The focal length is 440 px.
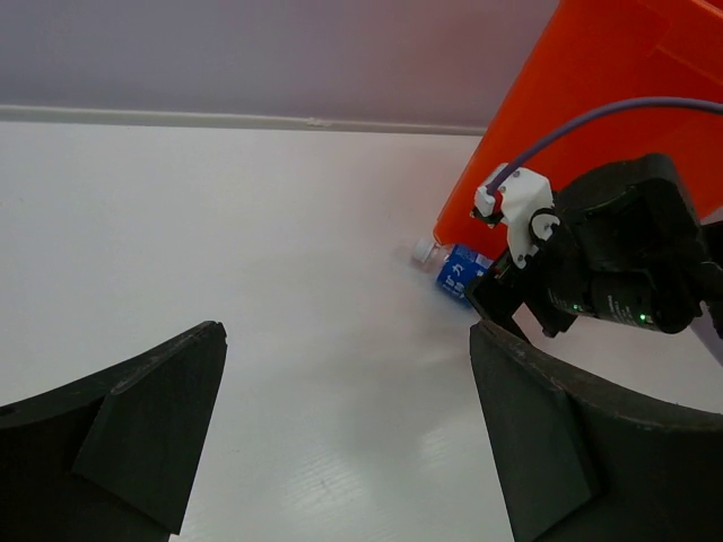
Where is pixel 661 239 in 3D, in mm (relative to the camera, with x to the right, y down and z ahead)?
(186, -24, 275)

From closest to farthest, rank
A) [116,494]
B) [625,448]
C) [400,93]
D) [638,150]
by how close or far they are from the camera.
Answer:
1. [625,448]
2. [116,494]
3. [638,150]
4. [400,93]

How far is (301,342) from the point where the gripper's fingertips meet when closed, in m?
0.34

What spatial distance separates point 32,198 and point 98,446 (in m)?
0.52

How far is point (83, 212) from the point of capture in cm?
48.8

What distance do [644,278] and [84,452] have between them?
0.32 meters

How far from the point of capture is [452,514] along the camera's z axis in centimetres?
42.1

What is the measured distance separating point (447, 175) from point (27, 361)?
62.8 cm

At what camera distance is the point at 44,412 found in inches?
2.91

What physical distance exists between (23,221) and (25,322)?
0.12 meters

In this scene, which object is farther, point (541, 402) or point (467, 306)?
point (467, 306)

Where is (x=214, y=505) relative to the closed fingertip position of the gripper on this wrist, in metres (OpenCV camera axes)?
(-0.119, 0.173, 0.214)

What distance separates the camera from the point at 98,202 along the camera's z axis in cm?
50.3

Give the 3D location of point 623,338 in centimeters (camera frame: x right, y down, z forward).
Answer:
(38.4, 9.0, 65.2)

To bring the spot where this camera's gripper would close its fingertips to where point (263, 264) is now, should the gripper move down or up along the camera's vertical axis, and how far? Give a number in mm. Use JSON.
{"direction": "up", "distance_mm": 31}

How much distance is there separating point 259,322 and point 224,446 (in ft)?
0.44

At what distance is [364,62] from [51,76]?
42.8cm

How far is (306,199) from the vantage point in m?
0.61

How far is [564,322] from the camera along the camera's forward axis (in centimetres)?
39.0

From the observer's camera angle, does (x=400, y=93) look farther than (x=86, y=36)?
Yes

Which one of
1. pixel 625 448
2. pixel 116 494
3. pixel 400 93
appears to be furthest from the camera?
pixel 400 93

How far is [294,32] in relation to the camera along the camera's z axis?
0.62 m

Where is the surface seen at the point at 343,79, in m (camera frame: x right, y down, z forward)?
(-0.033, -0.317, 0.705)

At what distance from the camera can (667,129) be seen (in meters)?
0.42

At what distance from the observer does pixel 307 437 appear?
1.378ft

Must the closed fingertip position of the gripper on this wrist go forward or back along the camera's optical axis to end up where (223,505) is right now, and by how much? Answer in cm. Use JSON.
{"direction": "forward", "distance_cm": 21.6}
